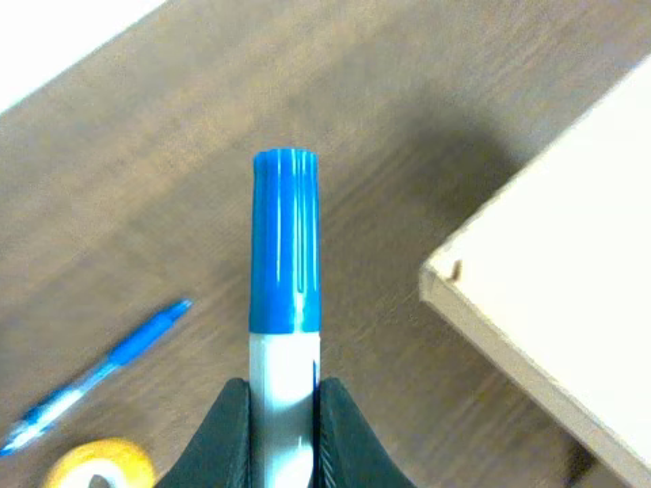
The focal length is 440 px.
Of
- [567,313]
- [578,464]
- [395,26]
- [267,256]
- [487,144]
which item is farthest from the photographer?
[395,26]

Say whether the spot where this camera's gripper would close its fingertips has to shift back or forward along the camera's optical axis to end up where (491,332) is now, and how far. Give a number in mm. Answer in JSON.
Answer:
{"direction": "forward", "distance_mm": 84}

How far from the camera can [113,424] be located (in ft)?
0.85

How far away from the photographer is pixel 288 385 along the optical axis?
3.28 inches

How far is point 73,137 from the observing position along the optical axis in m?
0.32

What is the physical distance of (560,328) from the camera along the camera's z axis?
7.94 inches

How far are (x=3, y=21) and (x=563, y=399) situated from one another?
400mm

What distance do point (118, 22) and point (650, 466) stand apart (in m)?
0.42

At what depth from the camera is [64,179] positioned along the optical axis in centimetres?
30.5

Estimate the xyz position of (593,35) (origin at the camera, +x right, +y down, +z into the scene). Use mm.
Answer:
(200, -156, 346)

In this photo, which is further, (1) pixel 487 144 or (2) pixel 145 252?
(1) pixel 487 144

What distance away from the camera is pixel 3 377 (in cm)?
26.5

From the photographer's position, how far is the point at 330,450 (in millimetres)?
68

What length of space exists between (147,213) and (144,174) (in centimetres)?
3.1

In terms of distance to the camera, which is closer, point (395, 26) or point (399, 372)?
point (399, 372)

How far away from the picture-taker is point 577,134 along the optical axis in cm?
21.2

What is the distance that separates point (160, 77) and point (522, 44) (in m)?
0.28

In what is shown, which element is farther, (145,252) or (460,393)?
(145,252)

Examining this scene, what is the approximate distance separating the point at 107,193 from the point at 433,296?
0.23 meters

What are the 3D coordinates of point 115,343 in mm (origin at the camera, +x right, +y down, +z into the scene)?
(-136, 64, 273)

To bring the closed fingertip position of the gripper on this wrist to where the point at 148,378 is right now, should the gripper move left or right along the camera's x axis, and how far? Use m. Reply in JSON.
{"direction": "left", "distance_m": 0.103}

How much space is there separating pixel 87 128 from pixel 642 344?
14.16 inches

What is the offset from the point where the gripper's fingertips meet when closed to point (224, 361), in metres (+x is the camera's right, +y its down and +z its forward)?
(-0.055, 0.040, 0.177)

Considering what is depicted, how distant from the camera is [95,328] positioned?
275 mm

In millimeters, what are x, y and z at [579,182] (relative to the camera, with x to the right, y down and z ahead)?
(127, -31, 231)

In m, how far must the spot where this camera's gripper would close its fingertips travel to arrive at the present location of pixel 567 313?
0.16

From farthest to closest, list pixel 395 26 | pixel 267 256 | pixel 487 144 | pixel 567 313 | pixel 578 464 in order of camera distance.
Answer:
1. pixel 395 26
2. pixel 487 144
3. pixel 578 464
4. pixel 567 313
5. pixel 267 256
